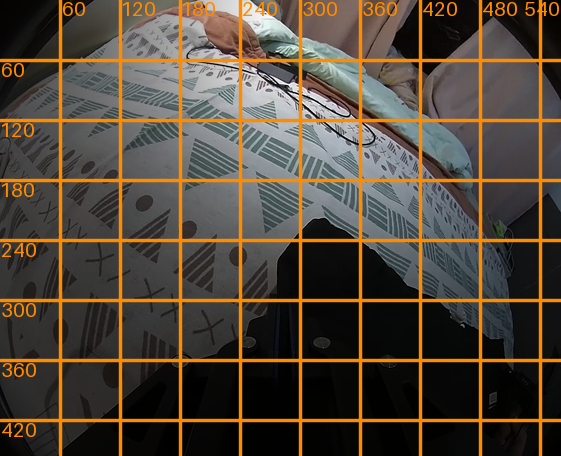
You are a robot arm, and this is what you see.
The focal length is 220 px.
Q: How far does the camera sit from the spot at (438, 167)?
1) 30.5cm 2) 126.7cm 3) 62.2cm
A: 3)
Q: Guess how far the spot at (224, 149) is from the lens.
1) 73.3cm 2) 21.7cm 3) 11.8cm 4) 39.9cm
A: 2)
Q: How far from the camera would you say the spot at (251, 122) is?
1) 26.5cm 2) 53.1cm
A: 1)
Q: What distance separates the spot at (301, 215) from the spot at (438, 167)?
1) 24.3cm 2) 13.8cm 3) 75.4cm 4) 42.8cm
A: 3)
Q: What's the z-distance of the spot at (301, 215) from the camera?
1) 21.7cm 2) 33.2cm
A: 1)
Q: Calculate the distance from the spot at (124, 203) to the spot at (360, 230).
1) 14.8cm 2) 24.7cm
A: 2)
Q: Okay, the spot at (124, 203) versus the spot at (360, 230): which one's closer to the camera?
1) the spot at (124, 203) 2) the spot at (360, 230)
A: 1)
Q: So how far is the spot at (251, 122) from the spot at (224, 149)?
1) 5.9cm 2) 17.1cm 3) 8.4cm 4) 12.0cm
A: 3)
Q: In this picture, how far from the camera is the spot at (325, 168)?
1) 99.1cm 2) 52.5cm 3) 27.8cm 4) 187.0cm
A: 3)
